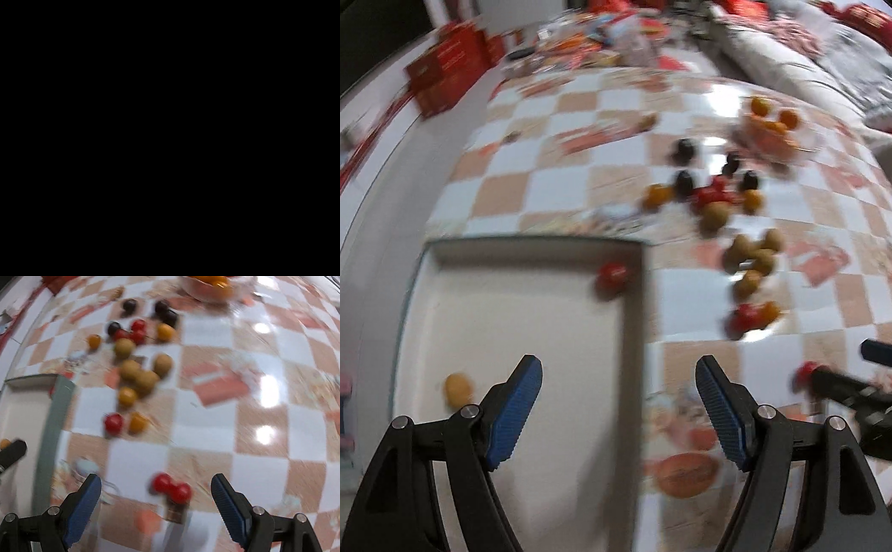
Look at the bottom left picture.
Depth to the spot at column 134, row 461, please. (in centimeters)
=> 17.1 centimeters
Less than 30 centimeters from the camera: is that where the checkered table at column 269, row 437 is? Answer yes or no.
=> Yes
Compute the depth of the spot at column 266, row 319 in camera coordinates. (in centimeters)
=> 20.0 centimeters
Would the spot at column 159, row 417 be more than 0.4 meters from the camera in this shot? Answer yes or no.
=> No
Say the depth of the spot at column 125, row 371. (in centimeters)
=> 18.1 centimeters
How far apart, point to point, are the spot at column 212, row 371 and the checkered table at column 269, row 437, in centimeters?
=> 9.7 centimeters
